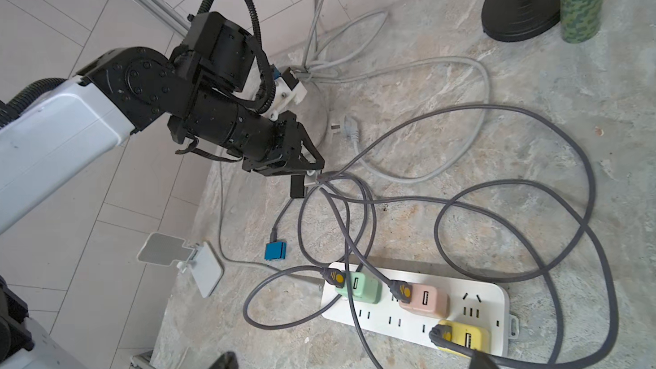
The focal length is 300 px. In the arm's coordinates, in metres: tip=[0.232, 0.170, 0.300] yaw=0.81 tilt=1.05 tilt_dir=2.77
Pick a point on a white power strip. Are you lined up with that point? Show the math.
White power strip: pixel (485, 303)
Spot straight below the gripper: (505, 358)
Gap right in the picture ~ -0.005 m
Gap up in the picture ~ 0.048 m
Picture right, in the arm's axes = (cos(yaw), sin(yaw)) = (cos(0.81), sin(0.81)) = (0.689, 0.724)
Picture up, in the arm's axes = (-sin(yaw), cos(yaw)) = (-0.724, 0.689)
Move = gap right * picture right + gap up * picture up = -0.005 * (0.689, 0.724) + 0.048 * (-0.724, 0.689) = (-0.038, 0.029) m
Goal = tip + move = (0.232, 0.170) + (-0.038, 0.029) = (0.194, 0.199) m
Length of the move = sqrt((-0.038)**2 + 0.029**2) = 0.048 m
Lined up (within 0.02 m)? 0.048 >= 0.02, so no
